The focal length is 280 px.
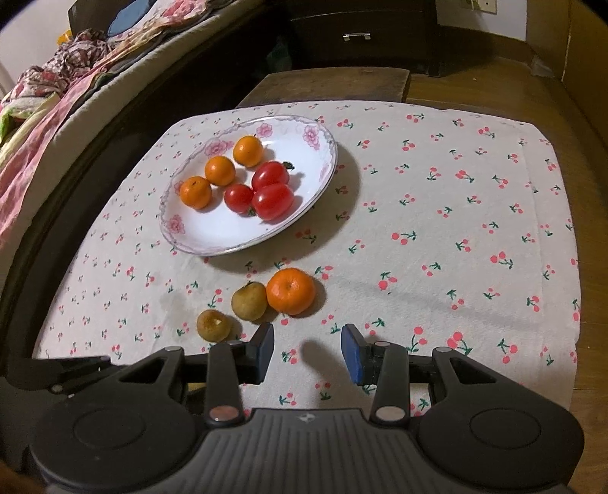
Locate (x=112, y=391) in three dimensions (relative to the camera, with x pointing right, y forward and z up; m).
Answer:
(-0.050, 0.054, -0.033)

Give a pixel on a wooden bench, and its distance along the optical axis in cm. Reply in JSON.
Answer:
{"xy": [330, 81], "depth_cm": 39.5}

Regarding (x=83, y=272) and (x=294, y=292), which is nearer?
(x=294, y=292)

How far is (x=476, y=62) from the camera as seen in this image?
790 mm

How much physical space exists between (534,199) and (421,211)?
0.12m

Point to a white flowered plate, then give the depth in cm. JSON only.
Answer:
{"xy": [323, 178], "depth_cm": 23.0}

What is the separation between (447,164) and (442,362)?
0.22 metres

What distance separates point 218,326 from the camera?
199 mm

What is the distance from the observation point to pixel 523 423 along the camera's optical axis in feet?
0.14

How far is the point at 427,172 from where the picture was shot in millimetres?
237

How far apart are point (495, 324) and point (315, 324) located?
130 mm

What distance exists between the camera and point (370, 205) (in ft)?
0.78

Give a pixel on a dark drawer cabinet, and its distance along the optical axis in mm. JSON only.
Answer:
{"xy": [357, 38], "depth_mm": 734}

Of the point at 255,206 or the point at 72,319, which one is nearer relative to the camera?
the point at 255,206

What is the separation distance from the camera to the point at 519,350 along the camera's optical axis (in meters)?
0.15

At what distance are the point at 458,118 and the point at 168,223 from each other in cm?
32.9

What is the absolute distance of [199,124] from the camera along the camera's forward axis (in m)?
0.41

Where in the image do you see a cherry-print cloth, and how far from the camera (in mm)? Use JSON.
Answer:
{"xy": [456, 228], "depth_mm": 204}

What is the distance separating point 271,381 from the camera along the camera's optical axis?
18.8 centimetres

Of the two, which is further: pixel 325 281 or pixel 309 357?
pixel 325 281

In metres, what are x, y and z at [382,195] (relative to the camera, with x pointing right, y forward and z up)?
(0.067, 0.239, 0.061)
